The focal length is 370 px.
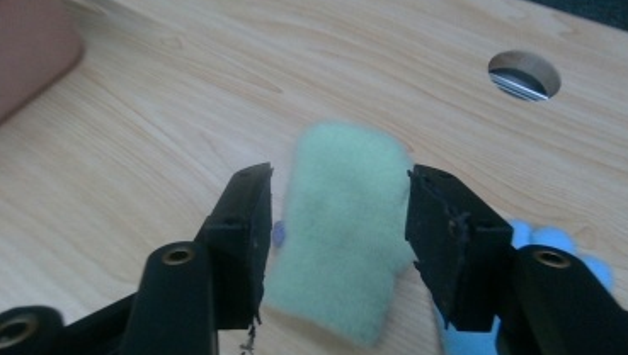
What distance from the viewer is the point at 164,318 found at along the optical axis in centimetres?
5.4

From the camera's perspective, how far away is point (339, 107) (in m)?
0.254

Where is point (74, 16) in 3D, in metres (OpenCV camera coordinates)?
(-0.201, -0.135, 0.301)

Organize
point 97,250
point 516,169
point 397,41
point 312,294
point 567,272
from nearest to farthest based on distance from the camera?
point 567,272 → point 312,294 → point 97,250 → point 516,169 → point 397,41

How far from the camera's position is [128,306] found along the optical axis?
0.216ft

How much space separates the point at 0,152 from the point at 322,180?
0.695 feet

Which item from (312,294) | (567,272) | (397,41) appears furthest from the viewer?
(397,41)

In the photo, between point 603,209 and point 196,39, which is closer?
point 603,209

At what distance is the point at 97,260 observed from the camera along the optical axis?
0.199 m

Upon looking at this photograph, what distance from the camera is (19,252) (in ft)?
0.658

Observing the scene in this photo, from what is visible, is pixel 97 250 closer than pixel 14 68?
Yes

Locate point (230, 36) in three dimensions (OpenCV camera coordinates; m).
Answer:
(-0.066, -0.111, 0.289)

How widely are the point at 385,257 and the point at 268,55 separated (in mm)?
178

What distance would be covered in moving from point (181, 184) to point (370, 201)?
114 millimetres

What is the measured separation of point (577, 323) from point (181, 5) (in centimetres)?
33.8

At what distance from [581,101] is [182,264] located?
290 mm

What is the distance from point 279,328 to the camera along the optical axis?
183mm

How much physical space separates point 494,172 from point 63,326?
230 mm

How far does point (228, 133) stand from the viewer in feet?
0.795

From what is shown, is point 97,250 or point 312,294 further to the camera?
point 97,250

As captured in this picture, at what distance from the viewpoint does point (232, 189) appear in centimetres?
9.0

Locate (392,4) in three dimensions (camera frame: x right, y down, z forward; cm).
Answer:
(6.5, -14.5, 31.0)

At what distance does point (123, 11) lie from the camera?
1.001 ft
